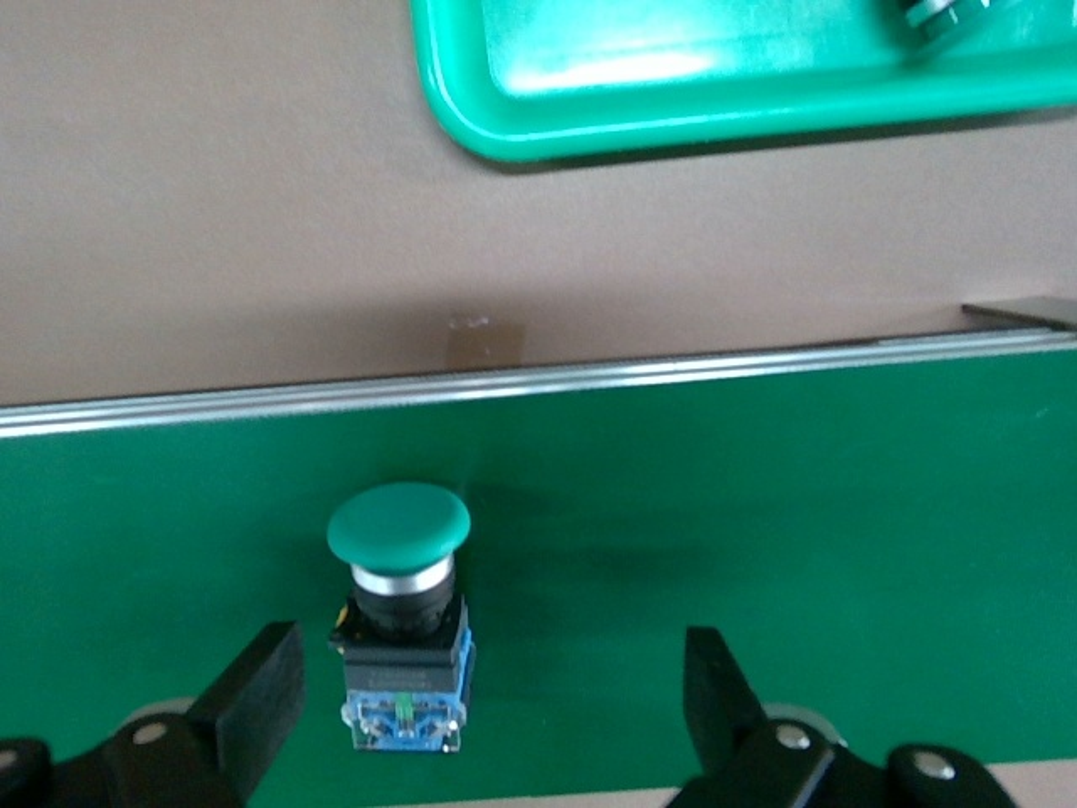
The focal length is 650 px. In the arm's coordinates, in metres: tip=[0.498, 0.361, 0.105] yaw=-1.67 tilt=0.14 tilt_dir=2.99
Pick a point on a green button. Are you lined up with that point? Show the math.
Green button: pixel (399, 615)
Spot straight below the gripper: (507, 565)
Gap right in the image: about -0.027 m
Gap up in the image: about 0.004 m
Image right, in the arm's axes = (cos(yaw), sin(yaw)) = (cos(-1.67), sin(-1.67)) = (-0.099, -0.995)
Image up, in the arm's axes = (-sin(yaw), cos(yaw)) = (0.995, -0.099)
Move = gap right * image right + gap up * image up = -0.027 * (-0.099, -0.995) + 0.004 * (0.995, -0.099) = (0.007, 0.026) m
Goal = tip + move = (0.498, 0.361) + (0.007, 0.026) = (0.505, 0.387) m
Distance to move = sqrt(0.007^2 + 0.026^2) = 0.027 m
Lined up (within 0.02 m)? 0.027 >= 0.02, so no
